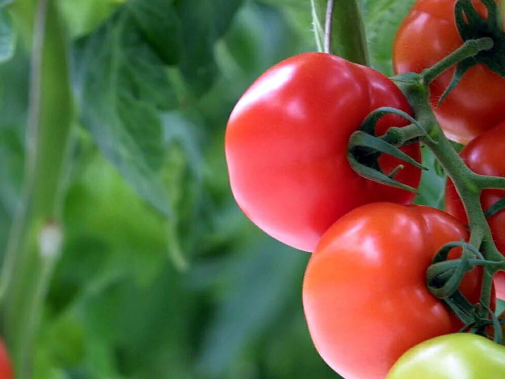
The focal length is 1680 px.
How about the ripe red tomato near column 310, row 146, does it exceed 5 in across? no
